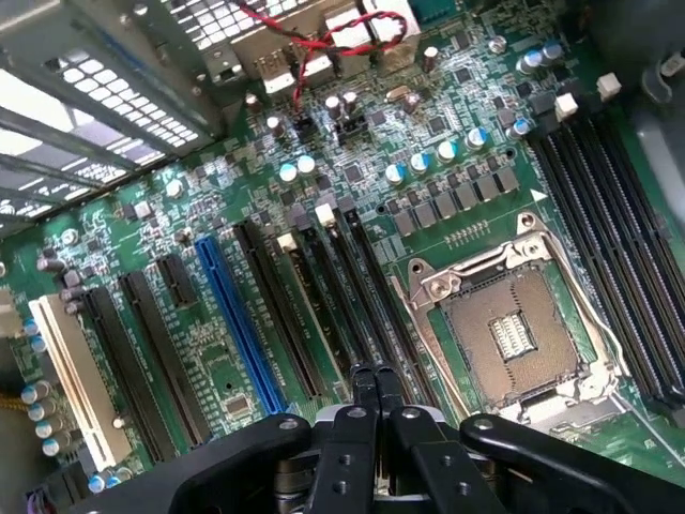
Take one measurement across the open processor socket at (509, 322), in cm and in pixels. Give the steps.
Actual size: about 8.1 cm
Edges: (476, 255), (555, 416)
Size in the image = sqrt((555 - 476)^2 + (416 - 255)^2) = 179 px
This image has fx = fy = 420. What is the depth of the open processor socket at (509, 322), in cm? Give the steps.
Depth = focal length * actual size / size in the image = 420 * 8.1 / 179 = 19.0 cm
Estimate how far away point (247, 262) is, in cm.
19.4
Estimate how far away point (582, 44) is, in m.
0.197
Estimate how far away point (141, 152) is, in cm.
18.7
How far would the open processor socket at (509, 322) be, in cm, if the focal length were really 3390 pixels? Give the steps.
Depth = focal length * actual size / size in the image = 3390 * 8.1 / 179 = 153.4 cm
